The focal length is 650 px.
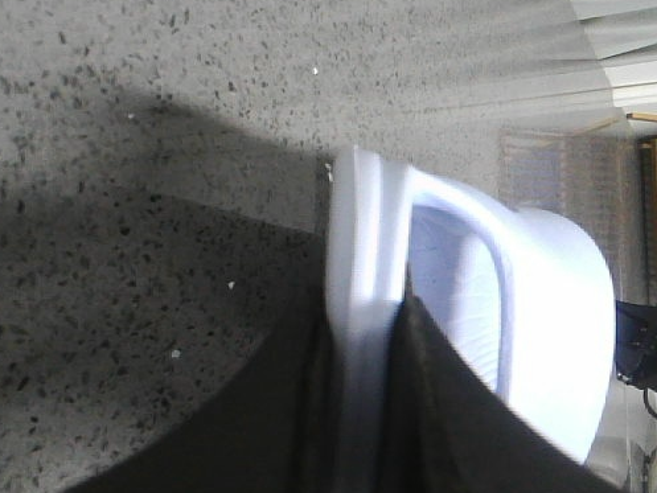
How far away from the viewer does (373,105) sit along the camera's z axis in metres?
0.284

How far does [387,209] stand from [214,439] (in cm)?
5.9

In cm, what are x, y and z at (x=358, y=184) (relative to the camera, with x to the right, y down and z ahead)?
(0.6, -1.2, 12.0)

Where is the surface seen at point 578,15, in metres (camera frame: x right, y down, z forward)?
(0.311, -0.288, 0.777)

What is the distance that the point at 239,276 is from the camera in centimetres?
20.1

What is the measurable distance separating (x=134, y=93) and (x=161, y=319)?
5.8 cm

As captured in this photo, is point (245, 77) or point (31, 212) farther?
point (245, 77)

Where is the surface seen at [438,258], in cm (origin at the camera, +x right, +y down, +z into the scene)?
(3.3, 0.4, 19.1)

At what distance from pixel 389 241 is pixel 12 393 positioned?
84 millimetres

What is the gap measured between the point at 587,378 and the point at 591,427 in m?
0.019

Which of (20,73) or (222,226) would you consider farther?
(222,226)

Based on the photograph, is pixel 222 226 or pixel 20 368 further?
pixel 222 226

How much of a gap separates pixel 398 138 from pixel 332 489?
0.218 metres

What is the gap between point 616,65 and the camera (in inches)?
38.42

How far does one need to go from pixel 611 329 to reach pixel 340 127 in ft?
0.408

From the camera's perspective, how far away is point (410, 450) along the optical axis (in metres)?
0.086

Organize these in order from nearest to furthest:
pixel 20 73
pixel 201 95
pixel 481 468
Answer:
pixel 481 468, pixel 20 73, pixel 201 95

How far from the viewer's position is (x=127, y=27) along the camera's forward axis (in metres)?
0.164

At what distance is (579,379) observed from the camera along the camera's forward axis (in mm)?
189

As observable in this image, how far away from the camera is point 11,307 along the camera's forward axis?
138 mm

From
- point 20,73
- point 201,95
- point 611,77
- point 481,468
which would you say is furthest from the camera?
point 611,77

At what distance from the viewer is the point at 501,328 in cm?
16.5

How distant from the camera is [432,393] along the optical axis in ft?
0.277
